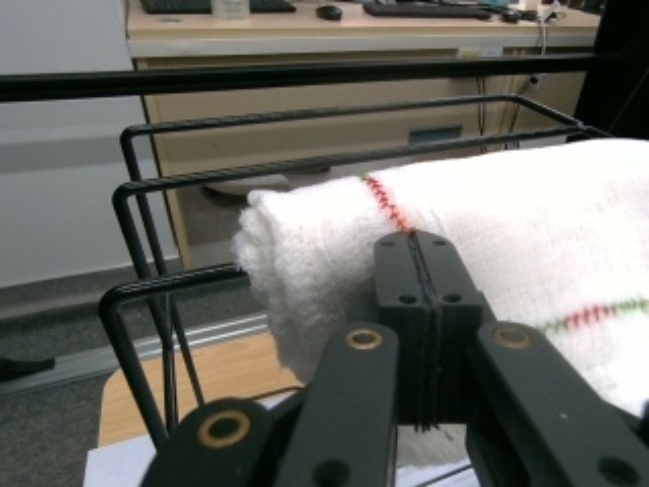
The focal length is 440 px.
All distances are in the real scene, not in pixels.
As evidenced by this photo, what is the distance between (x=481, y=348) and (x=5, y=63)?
127.5 cm

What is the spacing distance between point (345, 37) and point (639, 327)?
49.88 inches

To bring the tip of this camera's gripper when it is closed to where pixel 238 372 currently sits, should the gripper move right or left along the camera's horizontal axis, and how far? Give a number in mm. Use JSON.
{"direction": "left", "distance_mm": 102}

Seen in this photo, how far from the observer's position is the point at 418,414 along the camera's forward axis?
83 mm

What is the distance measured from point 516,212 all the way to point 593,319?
3.5cm

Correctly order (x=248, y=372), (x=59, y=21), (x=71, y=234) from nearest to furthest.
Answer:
(x=248, y=372), (x=59, y=21), (x=71, y=234)

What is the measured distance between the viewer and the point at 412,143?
155.0cm

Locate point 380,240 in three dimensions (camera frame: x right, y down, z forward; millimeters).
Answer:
(13, -1, 104)

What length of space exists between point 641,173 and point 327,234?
0.346 ft

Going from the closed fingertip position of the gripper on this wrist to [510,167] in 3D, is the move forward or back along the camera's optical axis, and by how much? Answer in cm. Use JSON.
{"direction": "forward", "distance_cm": 2.3}

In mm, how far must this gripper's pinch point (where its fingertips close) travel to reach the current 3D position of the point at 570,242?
51

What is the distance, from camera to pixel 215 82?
2.960 ft

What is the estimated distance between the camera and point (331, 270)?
4.31 inches

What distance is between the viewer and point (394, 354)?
2.62 inches

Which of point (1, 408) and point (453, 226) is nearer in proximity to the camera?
point (453, 226)

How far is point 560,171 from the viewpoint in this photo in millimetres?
136

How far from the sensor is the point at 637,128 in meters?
1.283

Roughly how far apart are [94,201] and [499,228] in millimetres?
1345

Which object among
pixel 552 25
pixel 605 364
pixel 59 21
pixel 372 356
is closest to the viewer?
pixel 372 356

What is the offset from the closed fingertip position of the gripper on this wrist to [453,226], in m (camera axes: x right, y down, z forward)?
(0.015, -0.012, 0.003)

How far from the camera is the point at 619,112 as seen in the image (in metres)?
1.260

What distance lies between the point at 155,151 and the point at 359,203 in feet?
4.151

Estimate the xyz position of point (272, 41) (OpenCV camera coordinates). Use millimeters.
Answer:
(-133, -529, 1166)

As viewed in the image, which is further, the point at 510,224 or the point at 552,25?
the point at 552,25

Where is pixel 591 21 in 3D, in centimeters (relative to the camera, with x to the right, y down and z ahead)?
(98.8, -82.4, 153.7)

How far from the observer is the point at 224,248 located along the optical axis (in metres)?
1.609

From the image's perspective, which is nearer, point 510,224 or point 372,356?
point 372,356
